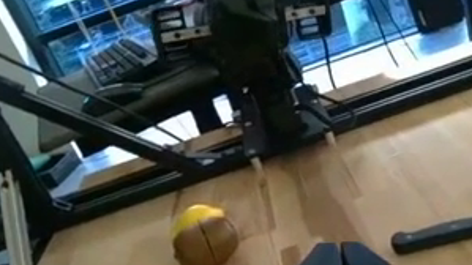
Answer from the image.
- Width of the dull yellow-brown rounded fruit @ (204, 234) please.
a: 1.6 centimetres
b: 6.5 centimetres
c: 3.2 centimetres
- b: 6.5 centimetres
